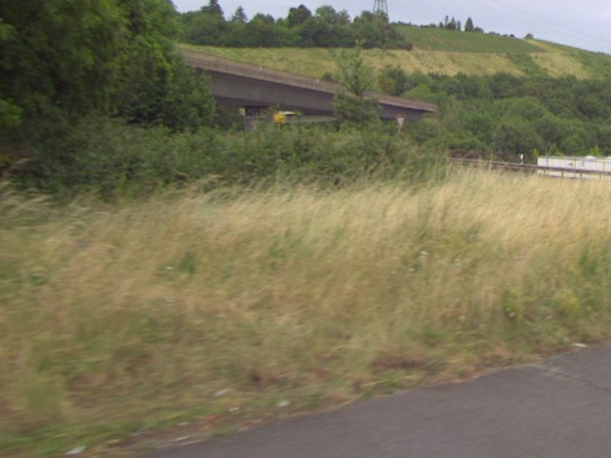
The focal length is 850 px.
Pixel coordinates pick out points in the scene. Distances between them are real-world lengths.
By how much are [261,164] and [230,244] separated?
22.8 ft

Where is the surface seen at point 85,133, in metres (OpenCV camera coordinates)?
(-4.55, -1.96, 18.57)

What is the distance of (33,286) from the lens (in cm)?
664

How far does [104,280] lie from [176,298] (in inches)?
40.8

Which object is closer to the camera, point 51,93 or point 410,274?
point 410,274

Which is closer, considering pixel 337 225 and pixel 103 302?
pixel 103 302

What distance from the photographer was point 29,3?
1436 centimetres

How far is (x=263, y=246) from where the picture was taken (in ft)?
28.6

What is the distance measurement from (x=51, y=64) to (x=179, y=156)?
8.43 ft

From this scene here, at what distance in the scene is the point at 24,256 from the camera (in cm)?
699

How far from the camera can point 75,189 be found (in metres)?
13.9

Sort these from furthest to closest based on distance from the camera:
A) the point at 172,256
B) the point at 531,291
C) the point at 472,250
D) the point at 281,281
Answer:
the point at 172,256
the point at 472,250
the point at 281,281
the point at 531,291

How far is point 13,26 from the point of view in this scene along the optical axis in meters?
13.9

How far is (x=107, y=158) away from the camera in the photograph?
14.4 m

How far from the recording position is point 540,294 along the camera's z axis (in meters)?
6.84

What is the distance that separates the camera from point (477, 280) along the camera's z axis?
6.67 metres

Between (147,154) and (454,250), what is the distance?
9834mm

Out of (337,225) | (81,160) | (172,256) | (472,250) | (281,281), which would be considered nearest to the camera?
(281,281)

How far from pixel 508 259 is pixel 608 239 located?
3.62ft

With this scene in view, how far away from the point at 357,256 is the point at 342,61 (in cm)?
2804

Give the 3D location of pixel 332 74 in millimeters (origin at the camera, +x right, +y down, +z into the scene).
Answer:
(1150, -6074, 34581)

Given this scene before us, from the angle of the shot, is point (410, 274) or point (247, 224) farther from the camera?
point (247, 224)

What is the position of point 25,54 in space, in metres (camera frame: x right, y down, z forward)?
(-4.64, -2.84, 14.91)
